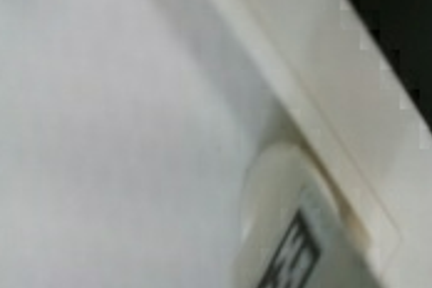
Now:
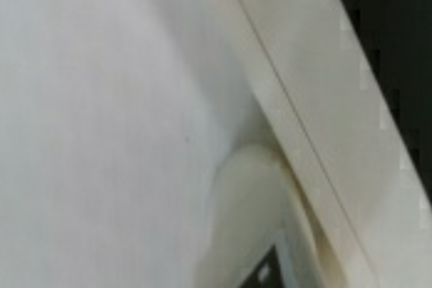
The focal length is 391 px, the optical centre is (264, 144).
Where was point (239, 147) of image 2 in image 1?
[265, 147]
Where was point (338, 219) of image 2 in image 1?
[358, 183]
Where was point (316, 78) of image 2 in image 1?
[326, 58]
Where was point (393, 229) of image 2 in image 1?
[410, 182]
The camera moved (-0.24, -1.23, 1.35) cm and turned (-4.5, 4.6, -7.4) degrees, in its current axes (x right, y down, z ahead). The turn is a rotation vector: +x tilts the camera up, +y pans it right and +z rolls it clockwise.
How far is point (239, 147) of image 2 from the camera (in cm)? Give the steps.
Match in image 1: (265, 147)
Lens distortion: small
Corrected for the turn = (265, 147) rotated by (4.5, -4.6, 7.4) degrees = (235, 114)
Shift in y = 114 - 147 = -33 px
Pixels from centre = 114 - 144 = -30 px
Depth = (focal length * move down - pixels from centre * move ahead) / shift = (391 * (-1.23) - (-30) * 1.35) / (-33) = (-480.93 - (-40.5)) / (-33) = -440.43 / (-33) = 13.3 cm
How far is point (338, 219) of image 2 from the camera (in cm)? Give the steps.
Match in image 1: (358, 183)
Lens distortion: small, but non-square pixels can throw off triangulation
Depth ≈ 11.6 cm
